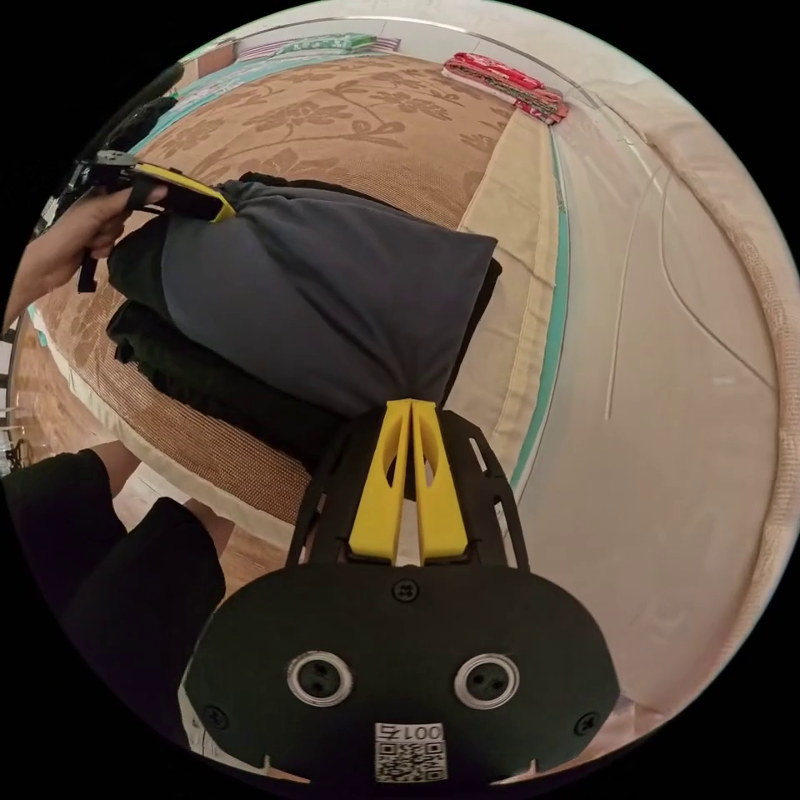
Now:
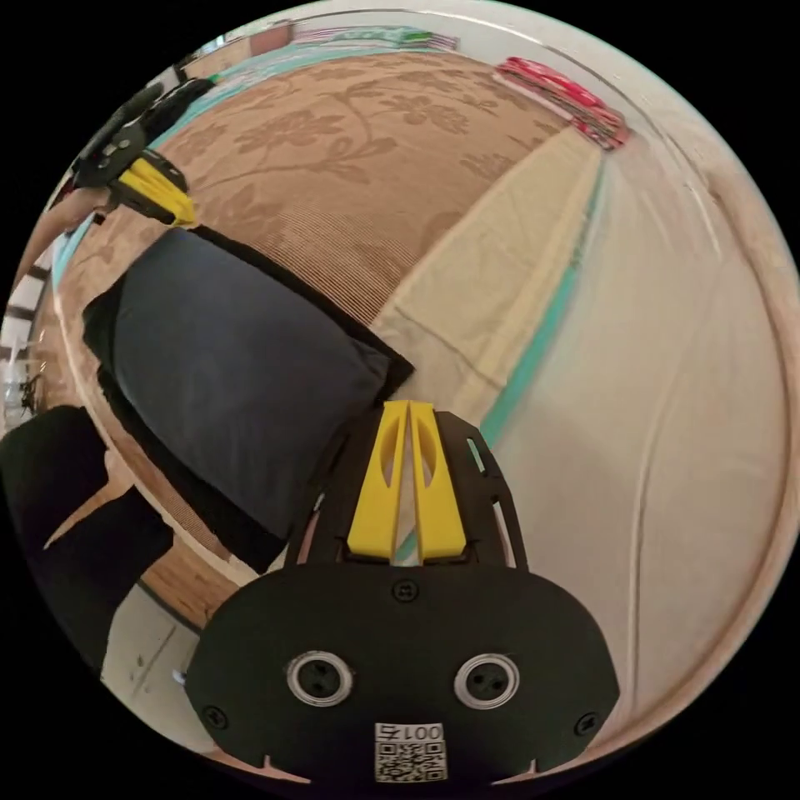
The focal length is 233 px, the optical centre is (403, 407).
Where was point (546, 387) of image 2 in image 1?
[577, 288]
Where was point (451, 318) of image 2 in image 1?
[506, 238]
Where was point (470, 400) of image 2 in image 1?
[538, 294]
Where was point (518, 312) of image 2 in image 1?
[543, 237]
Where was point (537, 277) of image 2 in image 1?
[544, 217]
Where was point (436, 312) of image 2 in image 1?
[496, 234]
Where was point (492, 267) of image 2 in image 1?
[516, 208]
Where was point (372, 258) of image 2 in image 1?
[438, 196]
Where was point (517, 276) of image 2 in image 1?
[533, 215]
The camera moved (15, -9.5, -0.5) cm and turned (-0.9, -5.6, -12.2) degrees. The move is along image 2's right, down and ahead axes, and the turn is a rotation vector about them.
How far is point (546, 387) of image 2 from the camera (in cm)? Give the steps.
In image 1: (577, 288)
Lens distortion: too large to triangulate
Depth ~ 23.5 cm
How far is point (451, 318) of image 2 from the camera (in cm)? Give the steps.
In image 1: (506, 238)
Lens distortion: too large to triangulate
Depth ~ 22.2 cm
